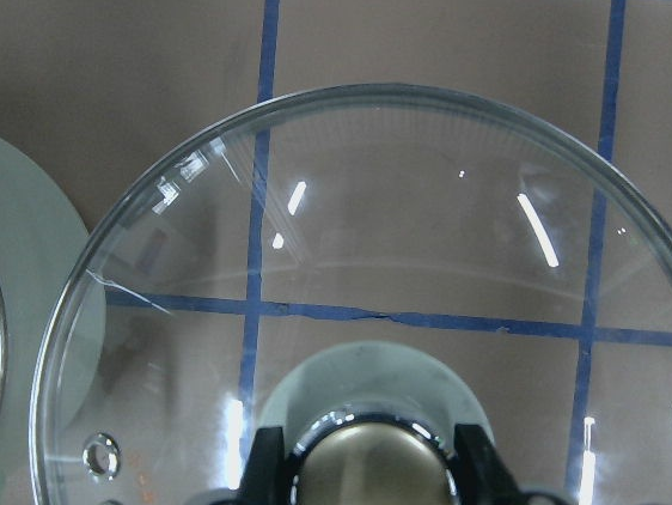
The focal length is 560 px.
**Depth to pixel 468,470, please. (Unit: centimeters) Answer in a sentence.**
Pixel 468,470 has a depth from the camera of 14 cm.

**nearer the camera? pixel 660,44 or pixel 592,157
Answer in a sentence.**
Of pixel 660,44 and pixel 592,157, the camera is closer to pixel 592,157.

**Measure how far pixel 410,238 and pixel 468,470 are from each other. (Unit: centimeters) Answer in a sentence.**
The Euclidean distance from pixel 410,238 to pixel 468,470 measures 25 cm.

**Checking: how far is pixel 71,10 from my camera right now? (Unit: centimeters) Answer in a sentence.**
The depth of pixel 71,10 is 38 cm.

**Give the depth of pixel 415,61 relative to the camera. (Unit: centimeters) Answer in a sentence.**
From the look of it, pixel 415,61 is 38 cm from the camera.

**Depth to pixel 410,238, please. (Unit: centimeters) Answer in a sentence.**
In this image, the depth of pixel 410,238 is roughly 38 cm.

